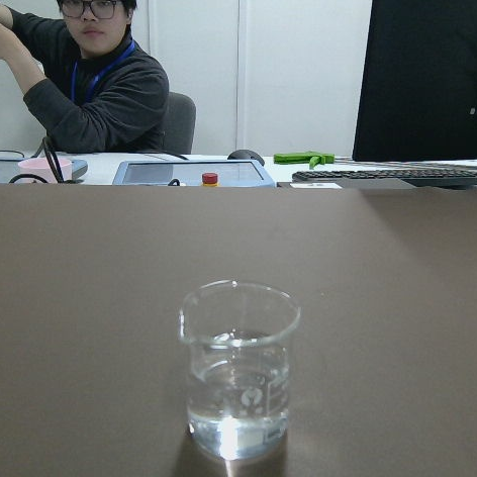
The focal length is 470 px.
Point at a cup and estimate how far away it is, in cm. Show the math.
Position in the image: (237, 324)
Endpoints: (223, 456), (244, 282)
Apparent size = sqrt((244 - 223)^2 + (456 - 282)^2) = 175 px
True size ≈ 7.4 cm
Distance = focal length * true size / apparent size = 470 * 7.4 / 175 = 19.9 cm
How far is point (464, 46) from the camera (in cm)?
61.9
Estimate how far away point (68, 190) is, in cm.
53.7
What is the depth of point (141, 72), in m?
1.28
